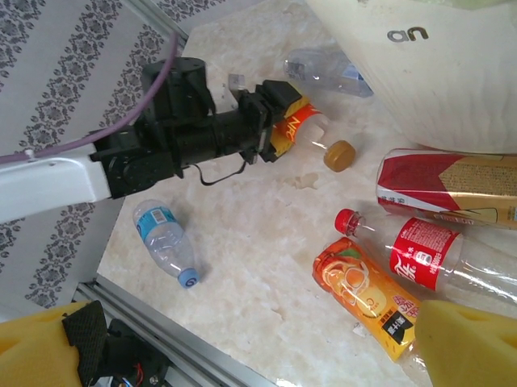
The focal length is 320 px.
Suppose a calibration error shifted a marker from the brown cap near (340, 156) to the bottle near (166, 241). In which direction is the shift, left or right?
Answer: left
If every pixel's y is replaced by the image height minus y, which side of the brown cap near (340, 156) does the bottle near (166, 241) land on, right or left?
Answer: left
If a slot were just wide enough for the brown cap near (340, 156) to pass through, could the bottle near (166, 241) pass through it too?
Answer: no
